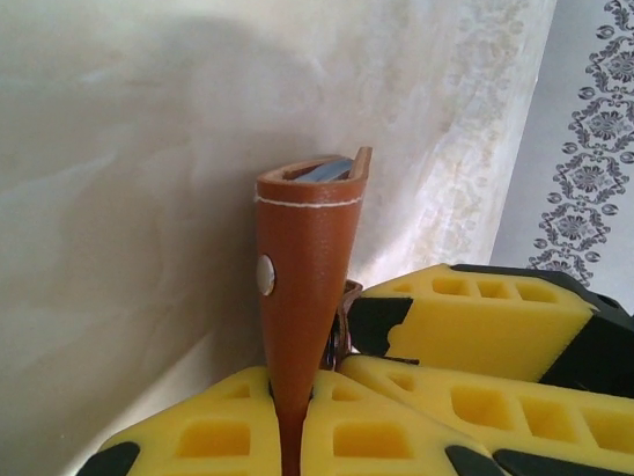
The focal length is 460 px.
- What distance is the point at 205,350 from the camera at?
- About 11 cm.
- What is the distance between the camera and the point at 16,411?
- About 7 cm.
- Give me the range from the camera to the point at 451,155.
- About 26 cm.
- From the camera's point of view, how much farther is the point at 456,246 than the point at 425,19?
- About 18 cm.
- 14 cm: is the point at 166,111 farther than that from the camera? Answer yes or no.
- No.
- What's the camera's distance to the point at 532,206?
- About 57 cm.
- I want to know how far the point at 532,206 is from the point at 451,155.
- About 36 cm.
